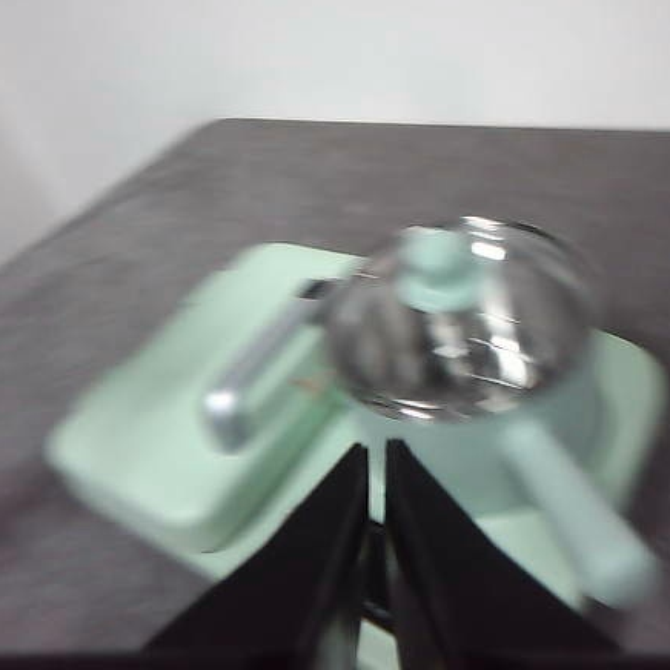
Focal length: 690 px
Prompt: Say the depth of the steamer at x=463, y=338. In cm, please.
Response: Roughly 40 cm from the viewpoint.

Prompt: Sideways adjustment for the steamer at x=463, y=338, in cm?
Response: Maybe 5 cm to the right.

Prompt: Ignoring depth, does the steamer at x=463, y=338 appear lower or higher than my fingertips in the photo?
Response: In the photo, the steamer at x=463, y=338 appears higher than the fingertips.

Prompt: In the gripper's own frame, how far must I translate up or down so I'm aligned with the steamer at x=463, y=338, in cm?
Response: It's 10 cm down in the gripper's frame.

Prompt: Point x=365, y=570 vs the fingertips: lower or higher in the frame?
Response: In the frame, point x=365, y=570 appears lower than the fingertips.

